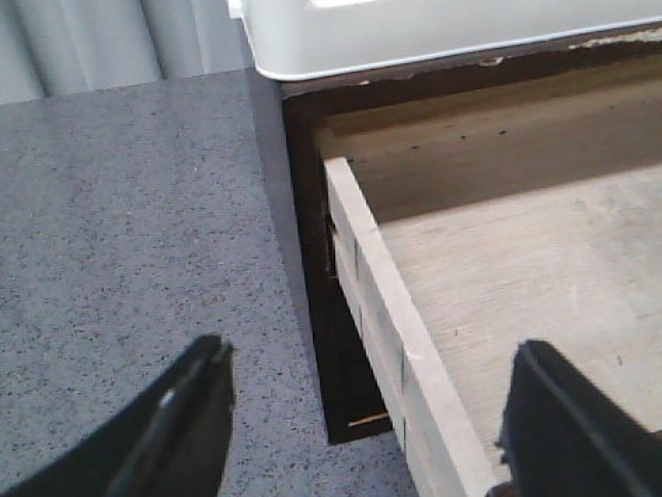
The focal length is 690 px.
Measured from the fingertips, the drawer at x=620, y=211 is 0.246 m away.
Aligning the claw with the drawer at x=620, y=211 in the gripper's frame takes 0.122 m right and 0.054 m down.
